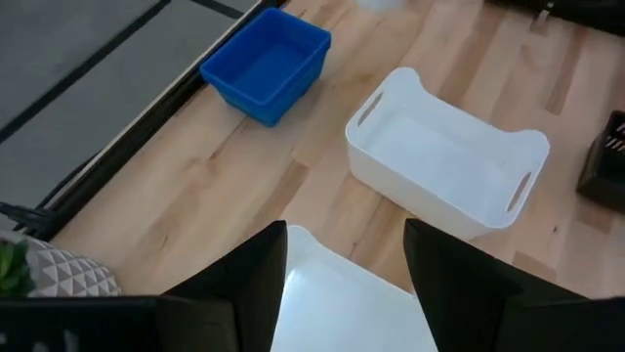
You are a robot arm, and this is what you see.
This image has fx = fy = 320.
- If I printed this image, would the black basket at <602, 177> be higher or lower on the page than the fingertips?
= higher
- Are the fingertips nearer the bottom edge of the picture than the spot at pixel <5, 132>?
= yes
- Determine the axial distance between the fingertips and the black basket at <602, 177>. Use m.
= 0.239
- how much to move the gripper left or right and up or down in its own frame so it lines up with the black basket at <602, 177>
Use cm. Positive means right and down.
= 31.4, 6.4
